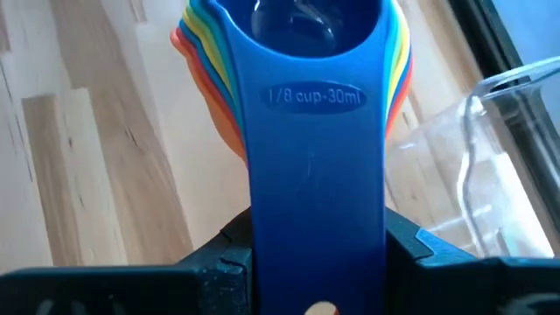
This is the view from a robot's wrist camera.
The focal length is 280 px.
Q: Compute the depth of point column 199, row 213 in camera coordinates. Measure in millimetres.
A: 213 millimetres
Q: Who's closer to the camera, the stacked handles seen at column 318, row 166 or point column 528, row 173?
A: the stacked handles seen at column 318, row 166
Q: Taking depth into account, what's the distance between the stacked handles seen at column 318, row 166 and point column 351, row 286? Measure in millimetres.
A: 31 millimetres
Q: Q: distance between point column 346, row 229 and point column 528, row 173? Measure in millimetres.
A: 304 millimetres
